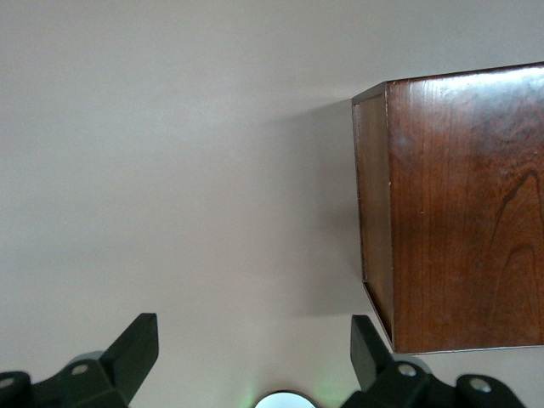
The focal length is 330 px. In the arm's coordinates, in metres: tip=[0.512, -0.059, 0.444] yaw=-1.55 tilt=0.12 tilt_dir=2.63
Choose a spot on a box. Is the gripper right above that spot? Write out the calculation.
Box: pixel (459, 205)
Going straight down, the gripper lands at: (284, 193)
Gap right in the picture ≈ 0.211 m
Gap up in the picture ≈ 0.018 m, after correcting for the viewing angle (in raw pixels, the point is below the landing spot)
Picture right, in the arm's axes = (cos(yaw), sin(yaw)) = (cos(-1.55), sin(-1.55)) = (0.021, -1.000)
Picture up, in the arm's axes = (-sin(yaw), cos(yaw)) = (1.000, 0.021)
Move = gap right × picture right + gap up × picture up = 0.211 × (0.021, -1.000) + 0.018 × (1.000, 0.021) = (0.022, -0.211) m
Goal = tip + move = (0.512, -0.059) + (0.022, -0.211) = (0.534, -0.270) m
Distance to move = √(0.022² + (-0.211)²) = 0.212 m
Lined up (within 0.02 m)? 0.212 ≥ 0.02, so no
